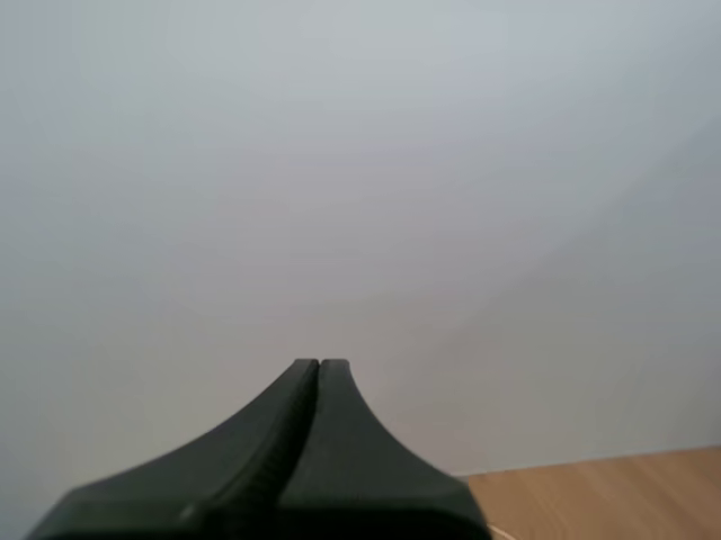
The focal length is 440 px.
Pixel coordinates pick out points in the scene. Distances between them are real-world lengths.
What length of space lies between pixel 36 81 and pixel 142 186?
13.1 cm

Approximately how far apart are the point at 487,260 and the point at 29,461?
602 mm

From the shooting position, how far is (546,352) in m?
0.559

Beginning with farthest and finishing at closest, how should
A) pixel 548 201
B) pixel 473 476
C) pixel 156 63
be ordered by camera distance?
pixel 473 476, pixel 548 201, pixel 156 63

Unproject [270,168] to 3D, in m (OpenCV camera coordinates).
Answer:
(-0.104, -0.107, 0.466)

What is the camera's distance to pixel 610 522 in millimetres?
492

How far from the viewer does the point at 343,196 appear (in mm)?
483

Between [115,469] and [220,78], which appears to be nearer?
[220,78]

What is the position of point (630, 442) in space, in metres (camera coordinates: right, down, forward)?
(0.361, 0.240, 0.599)

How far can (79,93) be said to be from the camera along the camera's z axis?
0.426 meters

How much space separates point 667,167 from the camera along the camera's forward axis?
0.522 m

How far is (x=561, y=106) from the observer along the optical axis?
48.8 centimetres

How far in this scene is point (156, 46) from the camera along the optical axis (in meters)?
0.422

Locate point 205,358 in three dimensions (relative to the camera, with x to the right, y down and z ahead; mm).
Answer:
(-192, 105, 515)

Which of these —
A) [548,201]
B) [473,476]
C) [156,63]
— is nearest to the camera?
[156,63]

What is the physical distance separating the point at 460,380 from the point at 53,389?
486 mm

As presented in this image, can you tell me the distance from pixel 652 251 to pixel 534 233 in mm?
162

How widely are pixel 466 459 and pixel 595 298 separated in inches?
10.56

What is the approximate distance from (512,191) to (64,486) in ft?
2.130

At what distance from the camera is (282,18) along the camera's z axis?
425 millimetres

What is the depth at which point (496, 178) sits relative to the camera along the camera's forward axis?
499mm

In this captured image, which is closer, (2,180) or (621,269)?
(2,180)

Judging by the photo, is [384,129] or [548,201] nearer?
[384,129]
